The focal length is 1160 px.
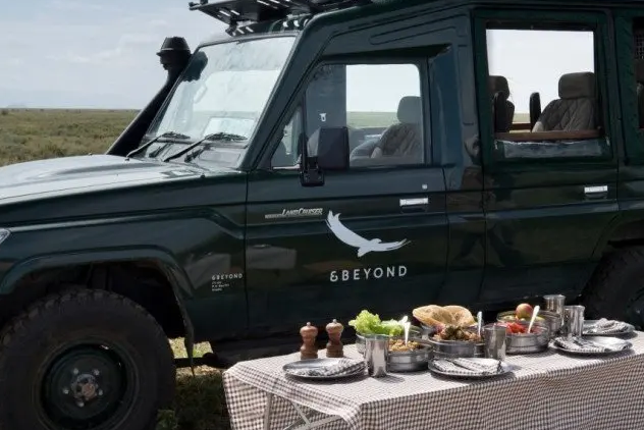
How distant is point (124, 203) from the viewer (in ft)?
18.9

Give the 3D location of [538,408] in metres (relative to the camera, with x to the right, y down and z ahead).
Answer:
(0.85, 0.76, 4.52)

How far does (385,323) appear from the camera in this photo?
15.4 feet

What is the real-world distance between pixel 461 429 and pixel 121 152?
12.1ft

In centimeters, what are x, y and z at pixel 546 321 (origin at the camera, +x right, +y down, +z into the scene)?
(98, 47, 501)

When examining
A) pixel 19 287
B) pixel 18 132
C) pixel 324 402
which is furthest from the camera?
pixel 18 132

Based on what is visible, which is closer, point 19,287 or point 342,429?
point 342,429

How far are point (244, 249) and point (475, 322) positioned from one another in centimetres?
149

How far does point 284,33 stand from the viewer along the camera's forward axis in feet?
20.7

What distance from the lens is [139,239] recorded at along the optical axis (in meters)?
5.75

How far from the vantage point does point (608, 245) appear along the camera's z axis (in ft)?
23.6

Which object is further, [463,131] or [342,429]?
[463,131]

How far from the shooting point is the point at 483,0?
6.48m

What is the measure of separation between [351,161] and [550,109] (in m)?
1.74

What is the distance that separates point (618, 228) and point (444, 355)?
2840mm

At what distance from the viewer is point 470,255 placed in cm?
649

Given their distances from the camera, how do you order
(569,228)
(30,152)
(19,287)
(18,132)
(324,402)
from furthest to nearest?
(18,132) > (30,152) > (569,228) > (19,287) > (324,402)

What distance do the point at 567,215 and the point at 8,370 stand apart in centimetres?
324

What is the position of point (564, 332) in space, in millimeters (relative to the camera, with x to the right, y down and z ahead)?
(1061, 517, 5033)

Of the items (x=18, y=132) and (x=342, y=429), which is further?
(x=18, y=132)

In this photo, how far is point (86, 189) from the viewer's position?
18.9ft

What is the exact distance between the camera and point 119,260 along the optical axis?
5.75 metres

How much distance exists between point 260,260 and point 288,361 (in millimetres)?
1301
